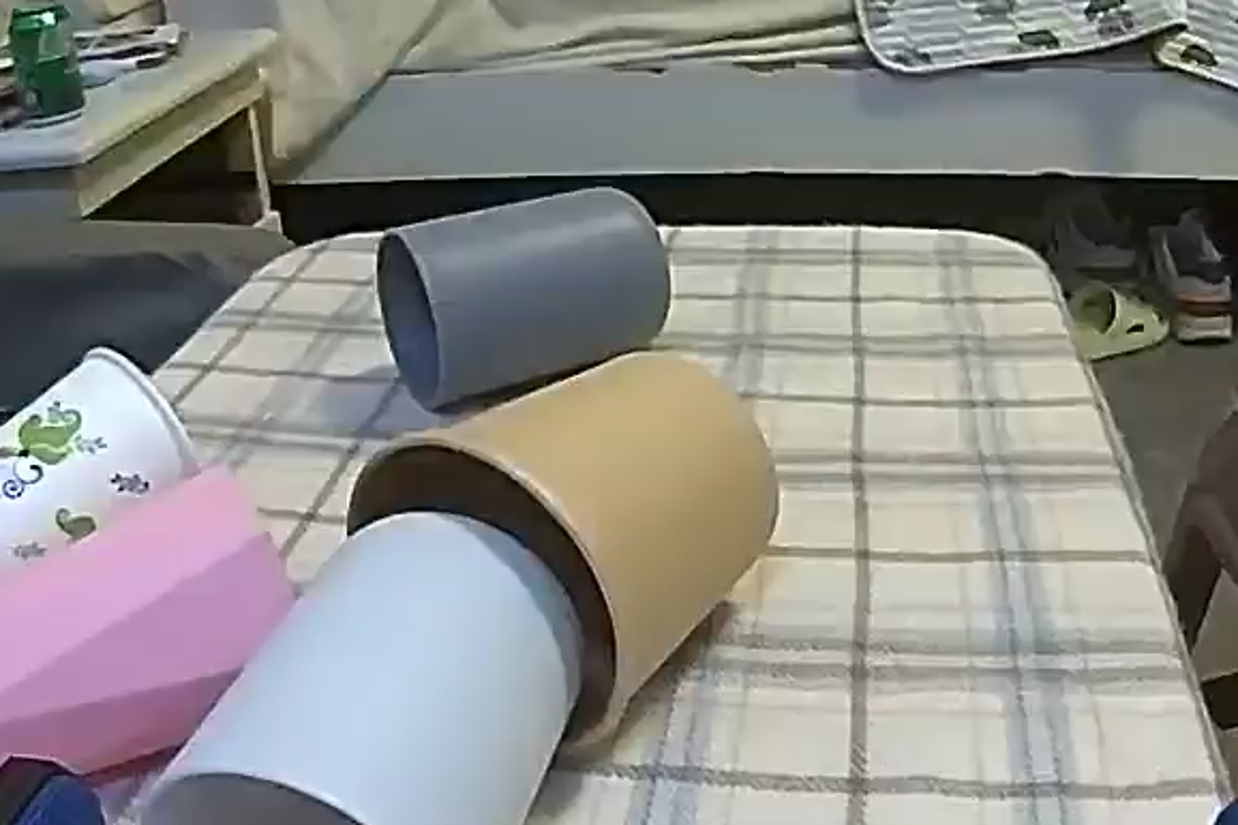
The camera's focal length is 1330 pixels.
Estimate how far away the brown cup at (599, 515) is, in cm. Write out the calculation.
Actual size ≈ 7.5 cm
Edge pixels: (491, 410), (704, 617)
Size in the image = √((704 - 491)² + (617 - 410)²) = 297 px
Distance = focal length · actual size / size in the image = 1330 · 7.5 / 297 = 33.6 cm
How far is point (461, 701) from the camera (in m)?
0.26
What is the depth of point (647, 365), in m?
0.36
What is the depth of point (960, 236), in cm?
64.9
